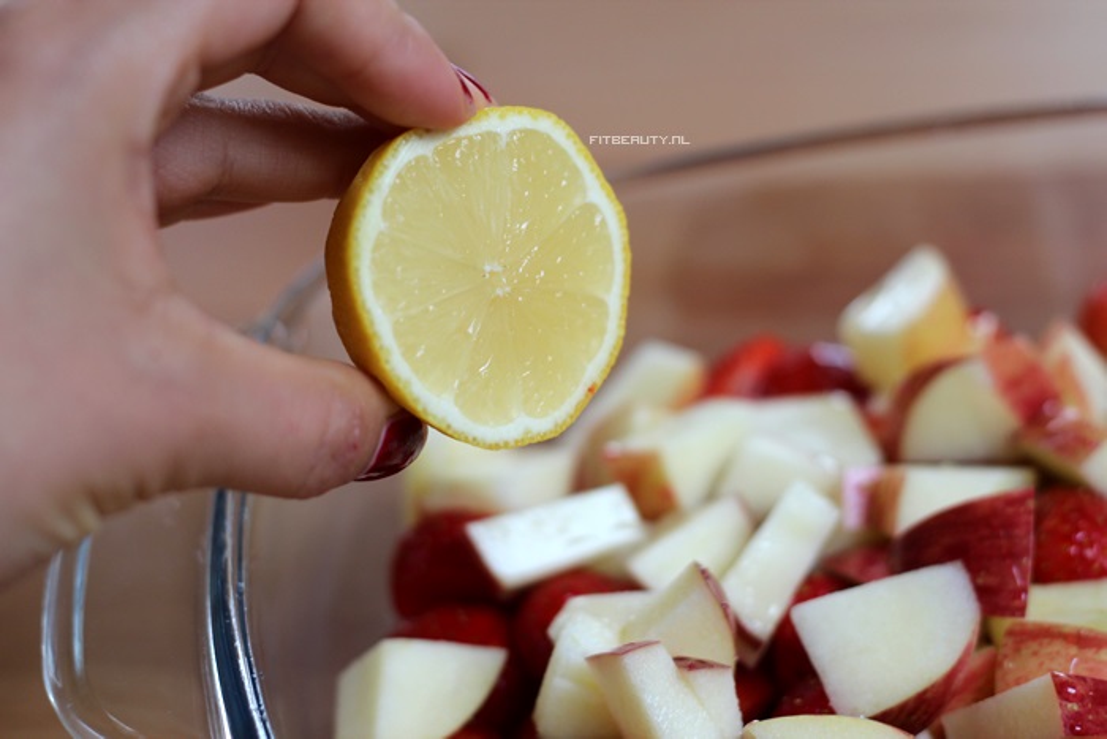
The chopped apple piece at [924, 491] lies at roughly 11.8 in from the camera.
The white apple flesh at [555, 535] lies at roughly 12.0 in from the camera.
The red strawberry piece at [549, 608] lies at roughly 11.4 in from the camera.
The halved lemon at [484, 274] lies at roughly 9.5 in from the camera.
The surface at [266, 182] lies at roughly 10.1 in from the camera.
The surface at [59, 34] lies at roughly 7.9 in from the camera.
